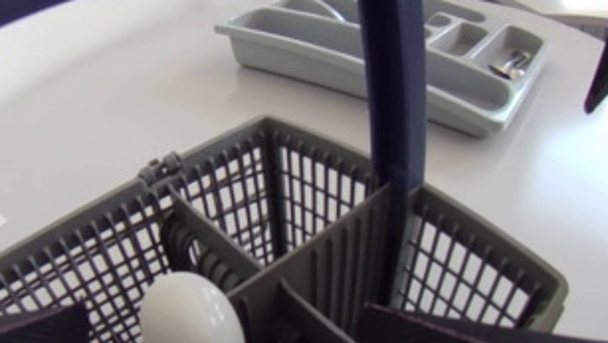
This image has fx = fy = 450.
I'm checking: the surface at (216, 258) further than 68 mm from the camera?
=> yes
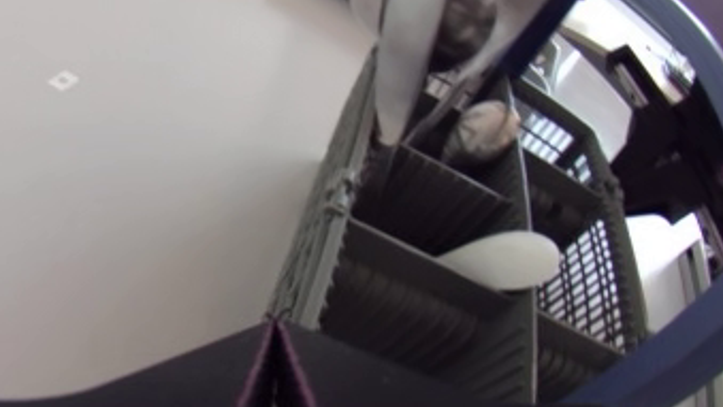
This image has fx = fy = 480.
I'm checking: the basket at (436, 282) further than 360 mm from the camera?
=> no
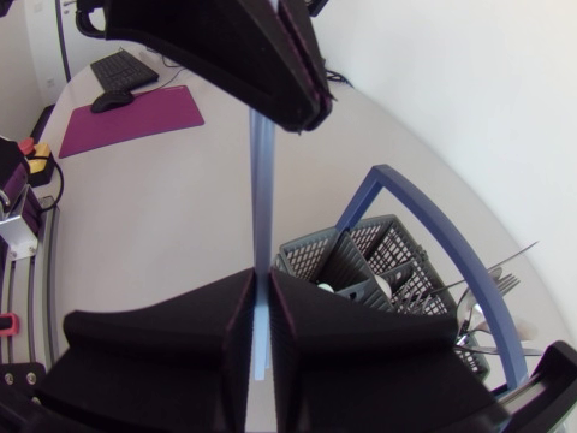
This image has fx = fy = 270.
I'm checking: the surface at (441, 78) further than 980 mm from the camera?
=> no
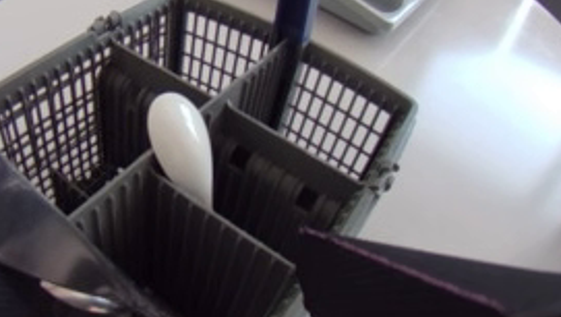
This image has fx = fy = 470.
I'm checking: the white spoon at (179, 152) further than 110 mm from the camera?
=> yes
